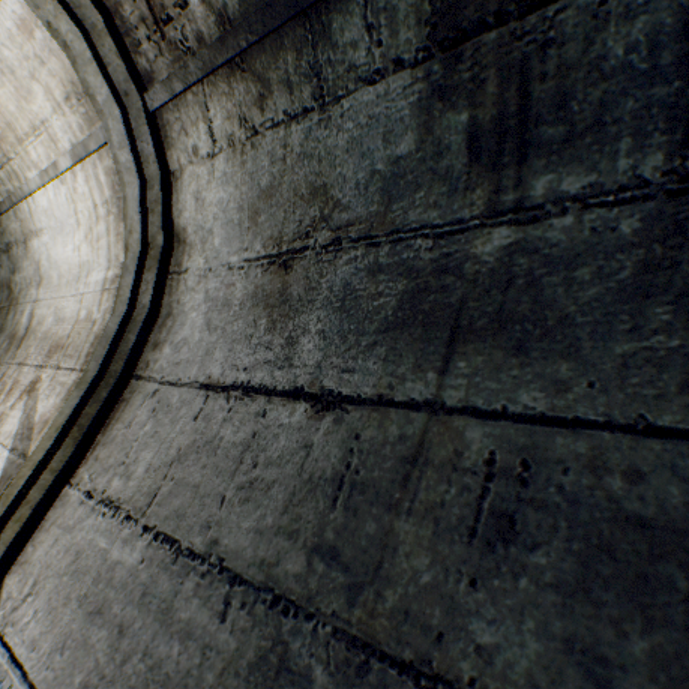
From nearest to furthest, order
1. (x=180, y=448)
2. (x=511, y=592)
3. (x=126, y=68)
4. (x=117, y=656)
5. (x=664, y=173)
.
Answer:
(x=511, y=592) < (x=664, y=173) < (x=117, y=656) < (x=180, y=448) < (x=126, y=68)

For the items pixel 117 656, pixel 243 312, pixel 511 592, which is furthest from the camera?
pixel 243 312

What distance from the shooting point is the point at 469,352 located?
28.9 inches

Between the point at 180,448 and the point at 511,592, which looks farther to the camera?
the point at 180,448

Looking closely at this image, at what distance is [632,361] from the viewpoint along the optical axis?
589mm

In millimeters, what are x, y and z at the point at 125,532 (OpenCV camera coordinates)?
(-465, 400, 980)

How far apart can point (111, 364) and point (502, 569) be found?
1.26m

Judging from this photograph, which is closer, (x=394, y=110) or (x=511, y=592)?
(x=511, y=592)

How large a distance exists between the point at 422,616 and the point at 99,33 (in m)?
1.64

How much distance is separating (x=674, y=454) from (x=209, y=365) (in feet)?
3.08

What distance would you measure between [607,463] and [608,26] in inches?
23.8

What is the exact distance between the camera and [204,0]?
118 centimetres

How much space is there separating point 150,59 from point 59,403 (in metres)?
1.11

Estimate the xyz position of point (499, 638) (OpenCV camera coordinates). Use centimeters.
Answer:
(17, 32, 51)

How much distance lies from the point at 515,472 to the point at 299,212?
769 millimetres

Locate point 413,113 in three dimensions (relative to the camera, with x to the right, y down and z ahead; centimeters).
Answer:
(13, -42, 92)

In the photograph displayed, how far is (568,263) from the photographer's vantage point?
697 millimetres

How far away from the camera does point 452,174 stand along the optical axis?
34.3 inches

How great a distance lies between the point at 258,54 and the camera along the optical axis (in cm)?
115

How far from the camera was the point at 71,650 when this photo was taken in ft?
2.78

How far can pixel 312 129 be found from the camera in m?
1.09

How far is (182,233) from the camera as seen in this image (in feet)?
4.80
